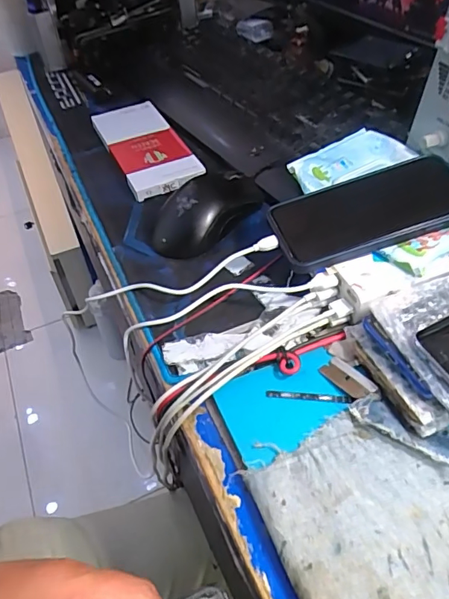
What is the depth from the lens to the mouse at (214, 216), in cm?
46.0
